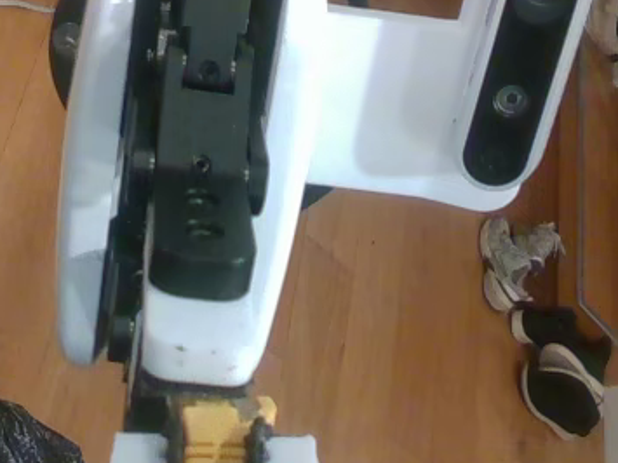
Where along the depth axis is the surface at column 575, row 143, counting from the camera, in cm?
roughly 348.9 centimeters
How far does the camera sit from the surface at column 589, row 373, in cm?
roughly 330.1 centimeters
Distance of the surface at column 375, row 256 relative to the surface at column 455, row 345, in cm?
roughly 40.7 centimeters
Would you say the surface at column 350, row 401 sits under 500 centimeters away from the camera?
yes
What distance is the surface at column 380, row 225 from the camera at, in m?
roughly 2.712 meters
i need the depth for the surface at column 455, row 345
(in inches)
roughly 114.0 inches
